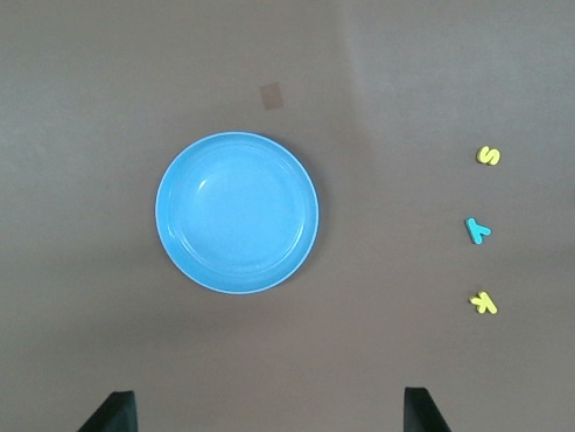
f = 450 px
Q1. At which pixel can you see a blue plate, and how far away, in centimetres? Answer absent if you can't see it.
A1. (236, 214), 57 cm

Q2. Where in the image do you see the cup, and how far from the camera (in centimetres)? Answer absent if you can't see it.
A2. absent

